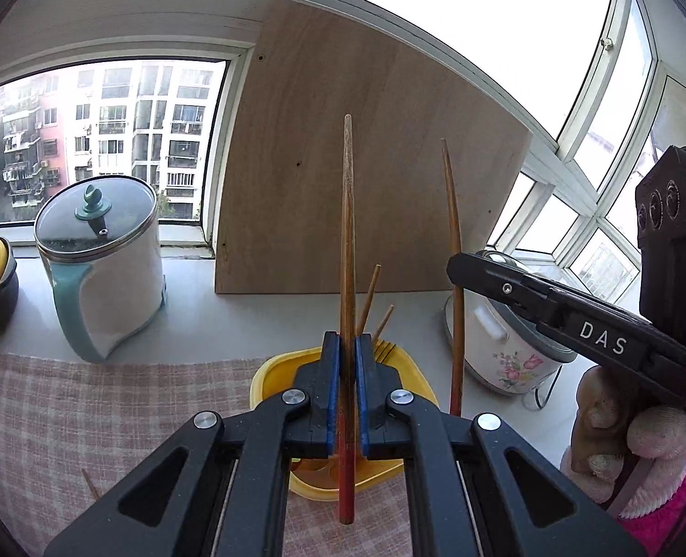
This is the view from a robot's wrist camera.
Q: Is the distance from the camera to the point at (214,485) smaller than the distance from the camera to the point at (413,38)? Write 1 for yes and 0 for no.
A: 1
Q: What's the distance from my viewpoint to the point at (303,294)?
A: 463 millimetres
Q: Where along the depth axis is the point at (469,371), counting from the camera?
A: 428 millimetres
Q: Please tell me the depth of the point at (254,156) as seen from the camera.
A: 304 millimetres
